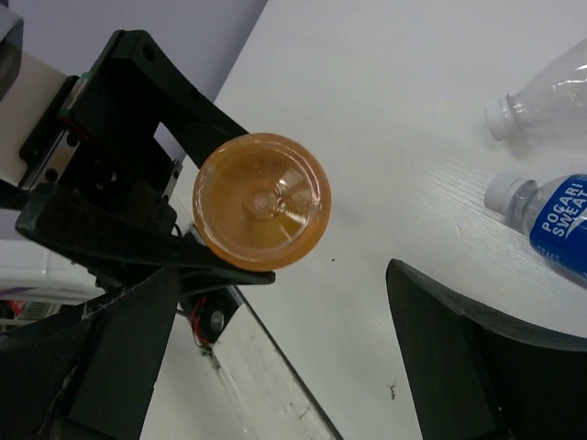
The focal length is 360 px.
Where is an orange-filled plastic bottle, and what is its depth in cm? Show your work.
Pixel: (261, 190)
Edges: (193, 202), (330, 202)
Span in pixels = 330 - 193 = 137 px
Actual span ≈ 6.1 cm
Distance from the camera = focal length × actual span / span in pixels = 360 × 6.1 / 137 = 16.0 cm
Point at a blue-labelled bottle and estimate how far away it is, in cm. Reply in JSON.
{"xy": [548, 213], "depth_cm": 22.6}
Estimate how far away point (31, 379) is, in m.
0.067
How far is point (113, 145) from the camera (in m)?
0.183
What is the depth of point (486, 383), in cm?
7.1
